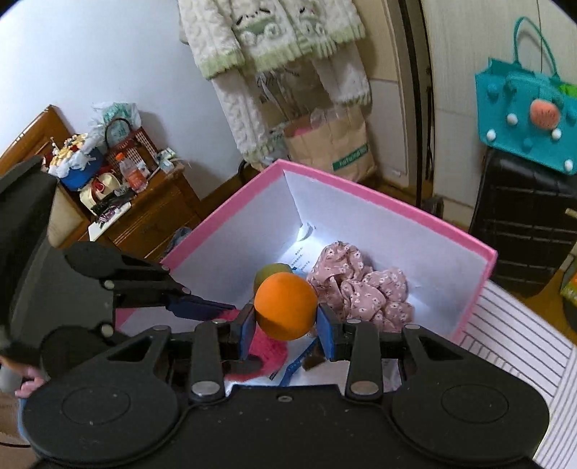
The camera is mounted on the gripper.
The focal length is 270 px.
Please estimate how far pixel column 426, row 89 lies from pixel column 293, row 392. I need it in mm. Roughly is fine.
about 1166 millimeters

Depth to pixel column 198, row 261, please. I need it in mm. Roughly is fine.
about 228 millimeters

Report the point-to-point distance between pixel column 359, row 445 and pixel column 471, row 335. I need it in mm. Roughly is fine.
about 214 millimeters

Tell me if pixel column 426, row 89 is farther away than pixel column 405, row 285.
yes

